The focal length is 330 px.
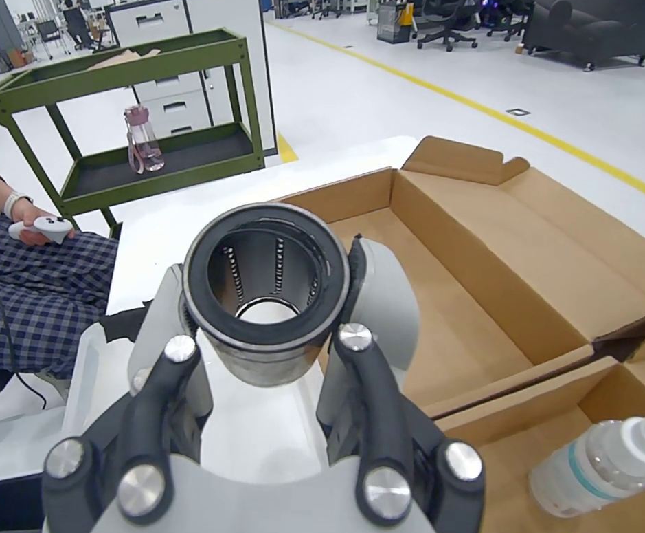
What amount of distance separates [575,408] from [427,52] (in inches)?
165.08

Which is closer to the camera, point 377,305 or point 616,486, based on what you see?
point 377,305

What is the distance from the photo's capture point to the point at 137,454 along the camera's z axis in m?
0.06

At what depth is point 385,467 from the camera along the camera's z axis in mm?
63

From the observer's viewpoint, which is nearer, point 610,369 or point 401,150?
point 610,369

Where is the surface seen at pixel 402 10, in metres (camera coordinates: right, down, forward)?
(0.955, -3.039, 3.900)

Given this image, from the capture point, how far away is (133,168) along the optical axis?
110.3 cm

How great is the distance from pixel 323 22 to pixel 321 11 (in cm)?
21.3

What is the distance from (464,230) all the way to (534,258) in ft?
0.24

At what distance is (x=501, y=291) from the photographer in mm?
351

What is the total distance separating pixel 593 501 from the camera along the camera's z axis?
0.20m

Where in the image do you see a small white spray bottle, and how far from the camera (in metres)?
(600, 465), 0.190 metres

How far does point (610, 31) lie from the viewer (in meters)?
2.75

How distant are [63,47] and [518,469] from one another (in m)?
6.84

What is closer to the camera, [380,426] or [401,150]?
[380,426]

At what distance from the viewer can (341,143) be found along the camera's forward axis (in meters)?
2.11

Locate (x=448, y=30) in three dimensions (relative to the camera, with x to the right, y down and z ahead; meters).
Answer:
(1.387, -2.589, 3.661)

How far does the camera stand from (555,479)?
22.6 centimetres

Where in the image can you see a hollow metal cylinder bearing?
[262,355]
